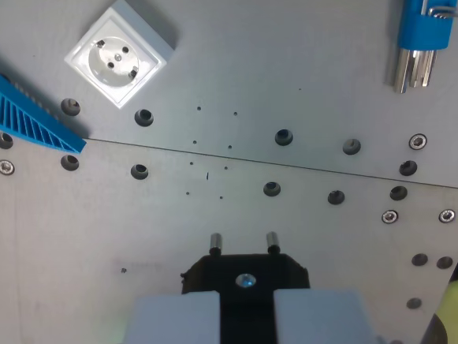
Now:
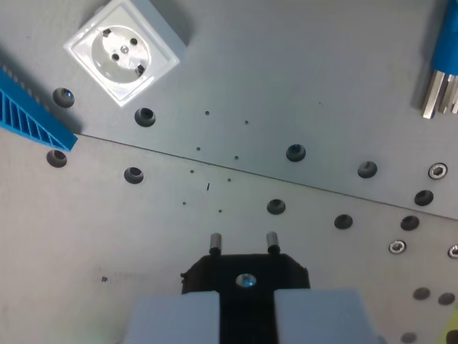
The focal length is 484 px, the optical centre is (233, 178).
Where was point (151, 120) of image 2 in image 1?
[150, 120]
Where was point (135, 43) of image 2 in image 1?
[126, 50]
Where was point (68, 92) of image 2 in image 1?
[74, 102]
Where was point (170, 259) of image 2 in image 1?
[181, 246]
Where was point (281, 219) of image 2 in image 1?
[278, 201]
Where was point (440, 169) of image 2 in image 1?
[420, 139]
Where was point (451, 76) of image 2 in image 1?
[416, 52]
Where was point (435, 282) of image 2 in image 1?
[431, 247]
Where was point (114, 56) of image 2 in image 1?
[110, 64]
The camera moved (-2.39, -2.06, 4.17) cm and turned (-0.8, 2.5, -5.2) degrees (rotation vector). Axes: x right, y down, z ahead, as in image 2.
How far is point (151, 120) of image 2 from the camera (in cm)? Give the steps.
Match in image 1: (150, 120)
Lens distortion: small
Without the rotation = (150, 120) rotated by (0.8, -2.5, 5.2) degrees = (134, 104)
Disparity in x = 134 − 151 = -17 px
Pixels from centre = 134 − 233 = -99 px
Depth = (focal length × move right − pixels from centre × move ahead) / disparity = (484 × (-2.39) − (-99) × 4.17) / (-17) = (-1156.76 − (-412.83)) / (-17) = -743.93 / (-17) = 43.8 cm
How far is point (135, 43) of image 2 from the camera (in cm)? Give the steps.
Match in image 1: (126, 50)
Lens distortion: small
Without the rotation = (126, 50) rotated by (0.8, -2.5, 5.2) degrees = (116, 31)
Disparity in x = 116 − 135 = -19 px
Pixels from centre = 116 − 233 = -117 px
Depth = (focal length × move right − pixels from centre × move ahead) / disparity = (484 × (-2.39) − (-117) × 4.17) / (-19) = (-1156.76 − (-487.89)) / (-19) = -668.87 / (-19) = 35.2 cm
